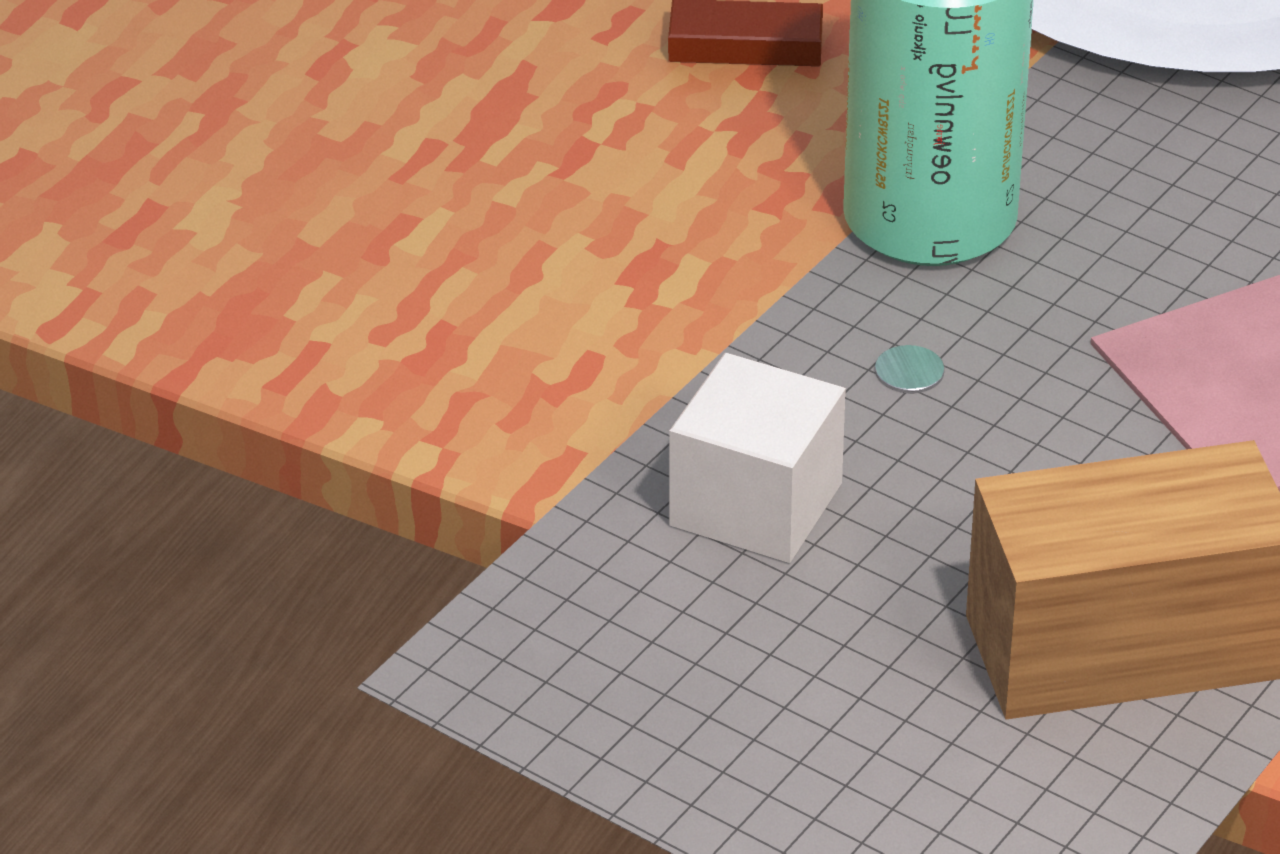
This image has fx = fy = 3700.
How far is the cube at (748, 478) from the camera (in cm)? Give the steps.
True size: about 6.2 cm
Edges: (728, 543), (782, 370)
Size in pixels = sqrt((782 - 728)^2 + (543 - 370)^2) = 181 px
Depth = focal length * true size / size in pixels = 3700 * 6.2 / 181 = 126.7 cm
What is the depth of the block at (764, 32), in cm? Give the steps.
True size: about 6.0 cm
Edges: (669, 30), (821, 34)
Size in pixels = sqrt((821 - 669)^2 + (34 - 30)^2) = 152 px
Depth = focal length * true size / size in pixels = 3700 * 6.0 / 152 = 146.1 cm
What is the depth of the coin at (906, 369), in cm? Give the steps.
True size: about 2.4 cm
Edges: (875, 369), (943, 369)
Size in pixels = 943 - 875 = 68 px
Depth = focal length * true size / size in pixels = 3700 * 2.4 / 68 = 130.6 cm
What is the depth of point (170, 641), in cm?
248.0
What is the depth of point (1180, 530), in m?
1.17
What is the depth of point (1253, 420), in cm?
129.8
